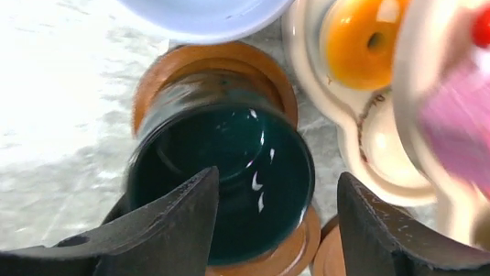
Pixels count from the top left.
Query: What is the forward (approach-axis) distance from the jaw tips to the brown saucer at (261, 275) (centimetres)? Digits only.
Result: 2.1
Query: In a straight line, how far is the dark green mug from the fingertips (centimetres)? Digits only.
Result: 10.1
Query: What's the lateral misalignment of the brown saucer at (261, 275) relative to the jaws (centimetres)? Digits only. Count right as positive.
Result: -2.0
